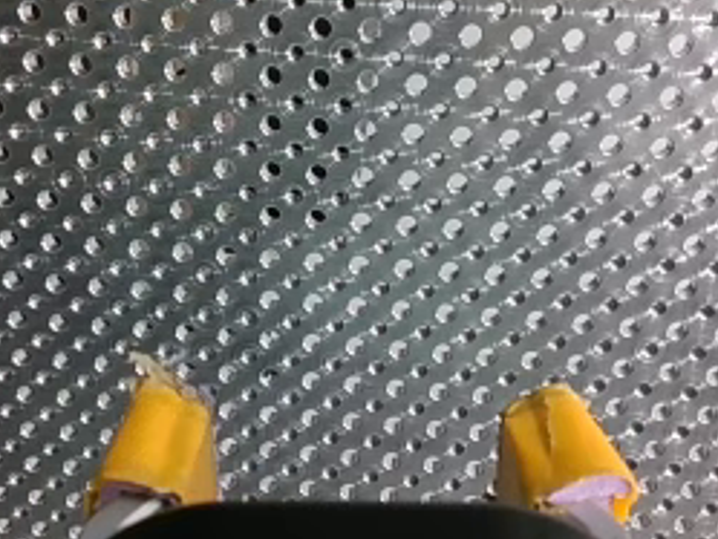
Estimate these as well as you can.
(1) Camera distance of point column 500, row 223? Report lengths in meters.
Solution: ~0.367 metres.
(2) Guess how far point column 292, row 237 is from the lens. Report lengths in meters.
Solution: ~0.376 metres.
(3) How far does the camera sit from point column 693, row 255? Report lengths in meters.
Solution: ~0.362 metres.
